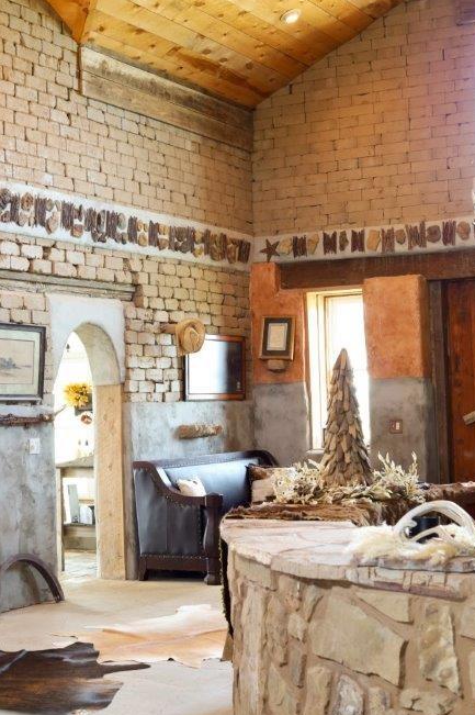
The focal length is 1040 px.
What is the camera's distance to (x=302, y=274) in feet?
34.9

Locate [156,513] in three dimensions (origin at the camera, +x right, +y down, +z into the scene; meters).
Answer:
(-0.70, 1.34, 8.94)

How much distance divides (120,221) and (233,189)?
6.53 ft

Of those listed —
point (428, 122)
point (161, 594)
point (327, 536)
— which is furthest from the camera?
point (428, 122)

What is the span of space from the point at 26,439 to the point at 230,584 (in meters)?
4.19

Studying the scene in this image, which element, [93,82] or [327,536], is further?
[93,82]

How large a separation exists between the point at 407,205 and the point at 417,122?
820 mm

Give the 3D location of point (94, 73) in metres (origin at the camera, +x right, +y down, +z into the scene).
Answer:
(-1.21, -2.41, 8.80)

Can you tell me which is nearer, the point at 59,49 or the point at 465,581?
the point at 465,581

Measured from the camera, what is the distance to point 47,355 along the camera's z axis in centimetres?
819

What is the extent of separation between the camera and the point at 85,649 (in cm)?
638

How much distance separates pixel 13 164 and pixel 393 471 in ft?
12.7

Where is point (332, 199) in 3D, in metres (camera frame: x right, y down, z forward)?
(0.97, -1.61, 10.52)

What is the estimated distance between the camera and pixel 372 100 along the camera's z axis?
1036 centimetres

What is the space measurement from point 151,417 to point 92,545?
94.4 inches

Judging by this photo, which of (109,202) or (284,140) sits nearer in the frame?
(109,202)

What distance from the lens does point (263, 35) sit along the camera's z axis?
389 inches

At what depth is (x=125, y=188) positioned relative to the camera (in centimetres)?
914

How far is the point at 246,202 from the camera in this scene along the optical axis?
10.8 meters

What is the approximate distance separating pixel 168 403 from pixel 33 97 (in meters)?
2.99

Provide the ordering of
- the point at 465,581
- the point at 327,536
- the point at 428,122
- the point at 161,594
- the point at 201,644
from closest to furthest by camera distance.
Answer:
the point at 465,581 < the point at 327,536 < the point at 201,644 < the point at 161,594 < the point at 428,122

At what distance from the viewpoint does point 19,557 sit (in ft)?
25.2

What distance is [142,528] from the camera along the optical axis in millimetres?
8977
